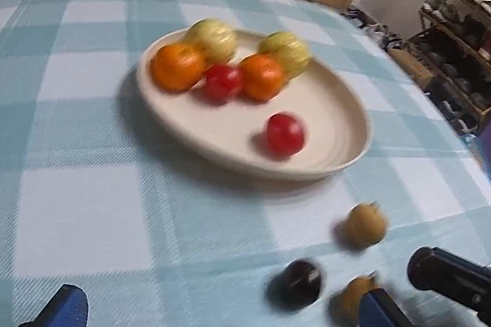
Operator: If the image is cropped to the columns between its left edge and the red tomato at <283, 133>'s center, is the small brown fruit at <365, 222>'s center inside the crop?
Robot: no
Operator: If the picture stays fixed, which way must the frame move to put the small brown fruit at <365, 222> in the centre, right or left?
Robot: right
